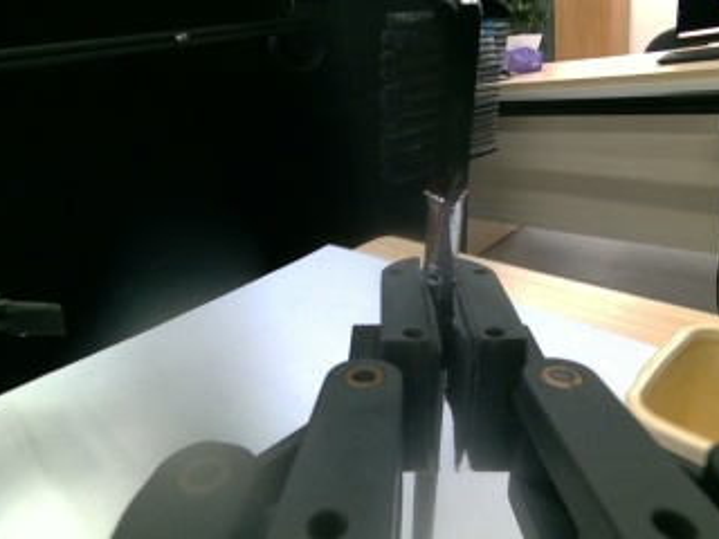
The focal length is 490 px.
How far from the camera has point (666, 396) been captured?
0.210 meters

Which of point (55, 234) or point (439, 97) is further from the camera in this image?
point (55, 234)

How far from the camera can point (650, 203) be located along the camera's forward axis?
134.7 centimetres

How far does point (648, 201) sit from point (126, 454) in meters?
1.439

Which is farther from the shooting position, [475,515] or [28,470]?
[28,470]

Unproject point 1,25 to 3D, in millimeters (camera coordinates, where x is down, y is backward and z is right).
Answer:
(-474, -992, -693)

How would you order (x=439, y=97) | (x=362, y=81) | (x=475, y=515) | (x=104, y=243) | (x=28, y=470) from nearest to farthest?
(x=439, y=97), (x=475, y=515), (x=28, y=470), (x=104, y=243), (x=362, y=81)

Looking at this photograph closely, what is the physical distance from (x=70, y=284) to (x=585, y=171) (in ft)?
4.644

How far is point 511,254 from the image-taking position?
1926 millimetres

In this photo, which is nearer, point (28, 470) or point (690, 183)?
point (28, 470)

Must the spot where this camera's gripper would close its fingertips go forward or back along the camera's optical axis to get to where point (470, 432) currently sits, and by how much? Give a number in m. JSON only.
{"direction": "back", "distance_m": 0.031}

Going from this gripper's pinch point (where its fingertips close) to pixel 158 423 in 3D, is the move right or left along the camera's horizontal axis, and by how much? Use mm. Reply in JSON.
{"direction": "left", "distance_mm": 179}

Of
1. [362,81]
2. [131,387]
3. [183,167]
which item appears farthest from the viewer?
[362,81]

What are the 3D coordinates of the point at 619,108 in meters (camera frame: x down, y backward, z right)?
(-0.337, -0.984, 0.545)

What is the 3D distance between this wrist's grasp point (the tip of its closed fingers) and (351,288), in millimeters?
453

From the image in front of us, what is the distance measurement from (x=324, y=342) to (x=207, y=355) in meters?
0.118

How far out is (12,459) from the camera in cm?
40.4

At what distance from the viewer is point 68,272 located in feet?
3.677

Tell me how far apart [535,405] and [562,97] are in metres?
1.187

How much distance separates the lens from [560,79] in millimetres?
1346

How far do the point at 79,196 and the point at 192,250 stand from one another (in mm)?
280

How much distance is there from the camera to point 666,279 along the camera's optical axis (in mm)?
1420

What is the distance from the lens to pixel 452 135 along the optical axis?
84 millimetres

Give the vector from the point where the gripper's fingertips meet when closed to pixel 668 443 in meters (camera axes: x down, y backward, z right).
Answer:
(0.056, -0.054, 0.093)

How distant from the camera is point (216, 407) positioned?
16.22 inches

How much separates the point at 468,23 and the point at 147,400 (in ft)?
1.460

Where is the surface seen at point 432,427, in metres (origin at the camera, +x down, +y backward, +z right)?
(0.027, -0.081, 0.012)
